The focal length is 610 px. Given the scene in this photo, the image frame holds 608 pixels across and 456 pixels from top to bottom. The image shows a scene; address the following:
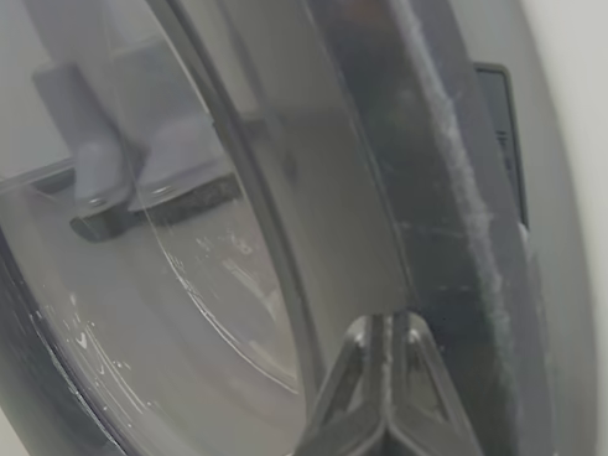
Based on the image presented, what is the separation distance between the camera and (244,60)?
11.7cm

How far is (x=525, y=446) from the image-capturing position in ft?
0.35

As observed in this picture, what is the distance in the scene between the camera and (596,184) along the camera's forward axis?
0.11m

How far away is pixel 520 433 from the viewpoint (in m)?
0.10

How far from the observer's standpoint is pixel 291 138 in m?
0.12

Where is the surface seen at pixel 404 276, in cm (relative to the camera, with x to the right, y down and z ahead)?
(1.8, 0.9, 10.6)

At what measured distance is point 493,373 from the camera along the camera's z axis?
0.335 feet

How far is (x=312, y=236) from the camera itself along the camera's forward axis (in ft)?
0.41

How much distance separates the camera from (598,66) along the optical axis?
0.10 metres

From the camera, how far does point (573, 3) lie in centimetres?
10.2
